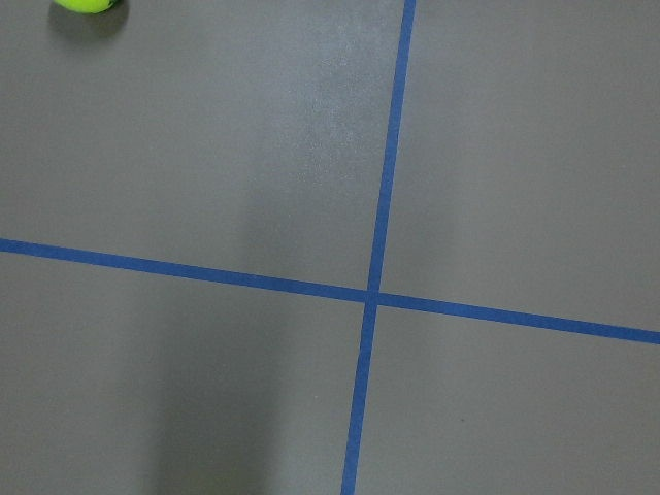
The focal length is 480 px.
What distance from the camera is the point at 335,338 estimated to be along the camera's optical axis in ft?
1.236

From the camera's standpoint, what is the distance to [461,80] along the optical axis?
41.1cm

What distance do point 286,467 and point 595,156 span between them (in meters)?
0.359

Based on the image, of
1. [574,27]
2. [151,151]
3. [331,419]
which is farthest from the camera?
[574,27]

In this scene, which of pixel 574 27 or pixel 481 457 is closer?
pixel 481 457

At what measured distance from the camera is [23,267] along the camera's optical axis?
0.374m

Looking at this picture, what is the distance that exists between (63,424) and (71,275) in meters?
0.112

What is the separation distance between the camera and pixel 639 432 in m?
0.378

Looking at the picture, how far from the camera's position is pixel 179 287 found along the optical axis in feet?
1.239

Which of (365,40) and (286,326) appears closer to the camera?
(286,326)

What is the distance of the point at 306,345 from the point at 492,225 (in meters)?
0.181

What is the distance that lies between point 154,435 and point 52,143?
24.8 centimetres

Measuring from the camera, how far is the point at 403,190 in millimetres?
396

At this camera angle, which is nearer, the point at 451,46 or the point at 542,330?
the point at 542,330

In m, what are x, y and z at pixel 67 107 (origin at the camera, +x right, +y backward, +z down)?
(-0.217, -0.396, -0.115)

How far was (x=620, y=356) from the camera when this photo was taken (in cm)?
38.5

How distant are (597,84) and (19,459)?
1.825 feet

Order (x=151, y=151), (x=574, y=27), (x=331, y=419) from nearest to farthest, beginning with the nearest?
(x=331, y=419), (x=151, y=151), (x=574, y=27)

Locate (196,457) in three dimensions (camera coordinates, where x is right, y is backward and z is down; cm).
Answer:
(-10.0, -35.8, 15.8)

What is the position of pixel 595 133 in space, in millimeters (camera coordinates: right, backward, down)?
(229, -409, -97)

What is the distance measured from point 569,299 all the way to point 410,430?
0.167 meters

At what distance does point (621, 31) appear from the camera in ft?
1.389

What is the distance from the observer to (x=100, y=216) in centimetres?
38.3
